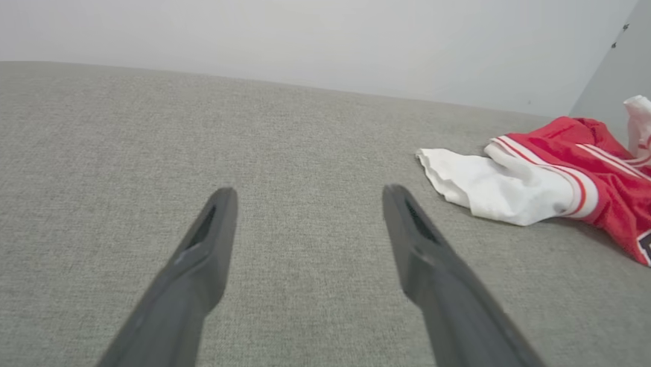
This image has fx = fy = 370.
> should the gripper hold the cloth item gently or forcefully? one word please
gently
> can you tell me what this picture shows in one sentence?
two dark gripper fingers reach over a plain grey surface, with a crumpled red and white garment off to the right and a pale wall behind.
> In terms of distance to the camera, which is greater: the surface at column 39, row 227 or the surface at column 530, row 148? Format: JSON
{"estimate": "surface at column 530, row 148"}
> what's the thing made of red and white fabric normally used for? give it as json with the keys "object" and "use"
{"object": "red and white garment", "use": "wearing as clothing"}
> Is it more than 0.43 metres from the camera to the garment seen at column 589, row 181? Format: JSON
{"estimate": false}
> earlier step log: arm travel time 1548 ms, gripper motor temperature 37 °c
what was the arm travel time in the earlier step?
1548 ms
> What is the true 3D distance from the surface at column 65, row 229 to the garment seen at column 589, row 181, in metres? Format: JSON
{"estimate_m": 0.364}
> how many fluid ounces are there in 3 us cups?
there are 24 us fluid ounces in 3 us cups.
